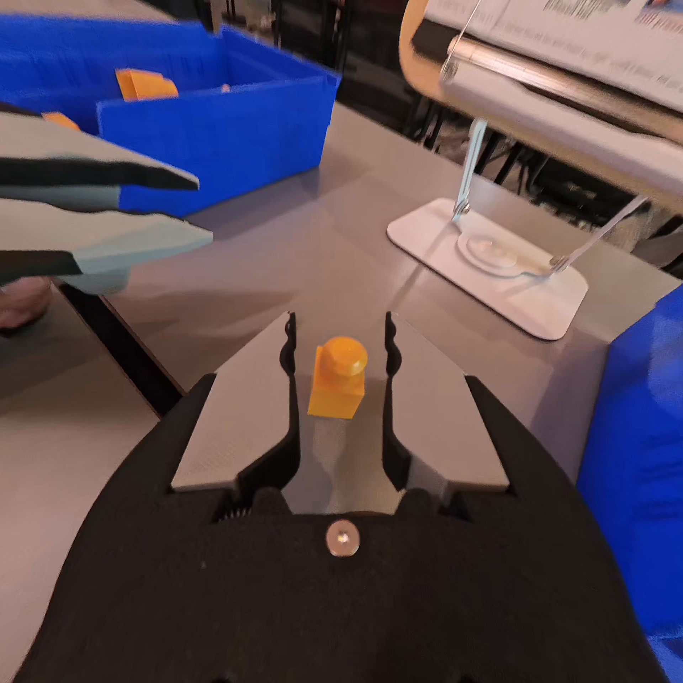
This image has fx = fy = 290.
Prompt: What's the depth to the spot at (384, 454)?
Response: 7.7cm

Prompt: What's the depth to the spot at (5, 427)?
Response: 16.1cm

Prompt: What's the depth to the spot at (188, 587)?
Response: 4.4cm

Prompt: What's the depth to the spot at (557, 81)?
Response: 20.1cm

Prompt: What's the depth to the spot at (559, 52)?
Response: 19.8cm

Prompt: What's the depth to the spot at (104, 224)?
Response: 13.0cm

